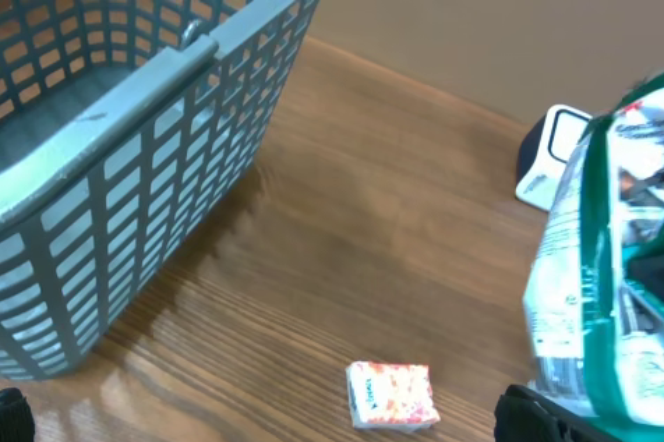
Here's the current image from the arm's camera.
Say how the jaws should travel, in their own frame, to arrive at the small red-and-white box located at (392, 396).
right by 0.110 m, down by 0.211 m and forward by 0.224 m

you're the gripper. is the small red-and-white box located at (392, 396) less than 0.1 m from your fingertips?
no

